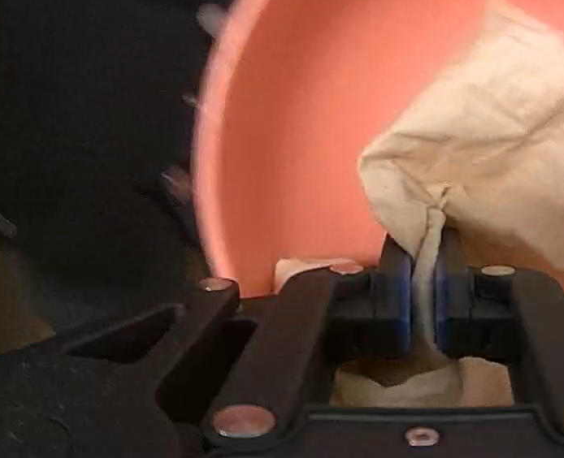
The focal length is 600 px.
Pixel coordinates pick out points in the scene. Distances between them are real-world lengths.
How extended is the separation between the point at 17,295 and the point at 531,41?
235 mm

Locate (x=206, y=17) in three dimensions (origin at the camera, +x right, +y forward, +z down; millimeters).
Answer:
(-20, 146, -52)

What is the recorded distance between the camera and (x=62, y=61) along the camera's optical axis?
136 mm

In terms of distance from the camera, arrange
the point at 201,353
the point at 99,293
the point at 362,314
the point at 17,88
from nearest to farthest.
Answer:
the point at 201,353 → the point at 362,314 → the point at 17,88 → the point at 99,293

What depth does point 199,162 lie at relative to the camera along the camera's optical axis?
0.14 m

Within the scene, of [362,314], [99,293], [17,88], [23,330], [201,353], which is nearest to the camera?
[201,353]

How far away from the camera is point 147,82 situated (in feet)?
0.48

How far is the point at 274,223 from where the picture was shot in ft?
0.52

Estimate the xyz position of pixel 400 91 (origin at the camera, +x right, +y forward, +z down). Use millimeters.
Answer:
(33, 164, -38)

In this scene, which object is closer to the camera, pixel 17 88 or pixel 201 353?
pixel 201 353

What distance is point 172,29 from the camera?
14.5 cm

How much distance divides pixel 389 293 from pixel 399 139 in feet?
0.14

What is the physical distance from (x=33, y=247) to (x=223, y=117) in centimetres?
5.9

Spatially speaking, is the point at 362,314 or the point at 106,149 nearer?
the point at 362,314

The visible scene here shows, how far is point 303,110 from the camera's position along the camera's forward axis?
156 millimetres

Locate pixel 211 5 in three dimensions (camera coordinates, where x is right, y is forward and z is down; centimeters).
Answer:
(-1.9, 14.6, -5.5)

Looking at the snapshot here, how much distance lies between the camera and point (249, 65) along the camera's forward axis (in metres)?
0.14

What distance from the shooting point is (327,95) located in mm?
157

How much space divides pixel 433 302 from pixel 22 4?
0.367 ft

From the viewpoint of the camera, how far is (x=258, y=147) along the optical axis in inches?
5.91

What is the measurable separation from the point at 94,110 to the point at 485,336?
10.4cm

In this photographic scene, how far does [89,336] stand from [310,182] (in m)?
0.09

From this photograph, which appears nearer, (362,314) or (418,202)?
(362,314)
